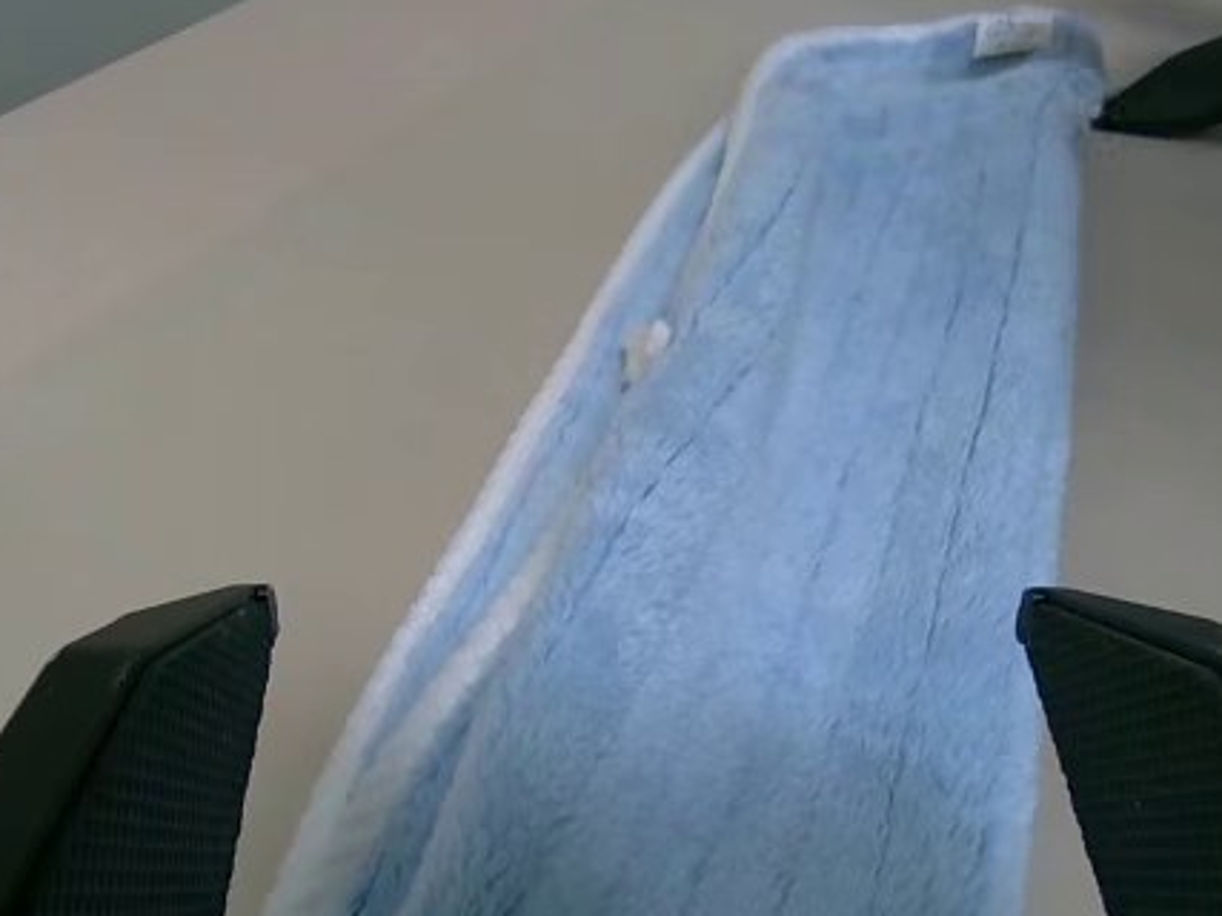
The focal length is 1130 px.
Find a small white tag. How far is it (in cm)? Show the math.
Location: (1017, 32)
Edge pixels: (978, 37), (1052, 29)
Size in the image = √((1052 - 978)² + (37 - 29)²) = 74 px
Real size ≈ 2.2 cm
Depth = focal length × real size / size in the image = 1130 × 2.2 / 74 = 33.6 cm
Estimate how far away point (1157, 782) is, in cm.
8.1
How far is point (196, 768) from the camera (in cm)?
8.2
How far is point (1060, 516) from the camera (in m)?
0.20
